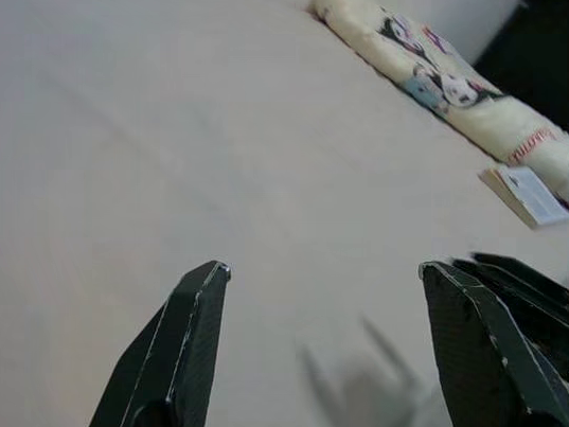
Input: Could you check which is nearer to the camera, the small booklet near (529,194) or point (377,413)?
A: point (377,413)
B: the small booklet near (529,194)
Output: A
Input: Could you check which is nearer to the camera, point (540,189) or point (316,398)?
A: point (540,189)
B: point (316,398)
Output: B
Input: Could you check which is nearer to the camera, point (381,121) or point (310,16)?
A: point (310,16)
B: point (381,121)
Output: B
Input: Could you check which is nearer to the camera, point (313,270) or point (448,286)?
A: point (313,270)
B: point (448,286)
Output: B
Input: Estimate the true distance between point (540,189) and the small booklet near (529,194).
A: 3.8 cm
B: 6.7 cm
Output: B
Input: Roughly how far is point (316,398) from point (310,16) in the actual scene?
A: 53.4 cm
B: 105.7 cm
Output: B
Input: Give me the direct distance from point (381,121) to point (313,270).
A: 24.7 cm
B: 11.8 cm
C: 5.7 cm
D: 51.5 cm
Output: D
